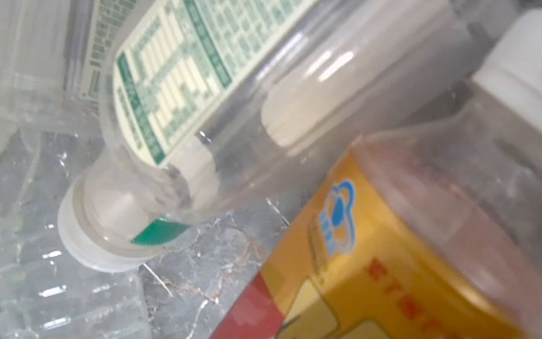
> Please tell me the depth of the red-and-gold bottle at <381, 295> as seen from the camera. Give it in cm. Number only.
6.3
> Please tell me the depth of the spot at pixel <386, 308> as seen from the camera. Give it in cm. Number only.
6.3
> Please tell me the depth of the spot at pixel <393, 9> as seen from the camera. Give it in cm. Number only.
5.7
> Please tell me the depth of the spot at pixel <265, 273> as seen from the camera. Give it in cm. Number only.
8.7
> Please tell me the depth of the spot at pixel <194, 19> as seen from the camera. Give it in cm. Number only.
8.2
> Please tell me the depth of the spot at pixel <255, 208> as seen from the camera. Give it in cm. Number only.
15.4
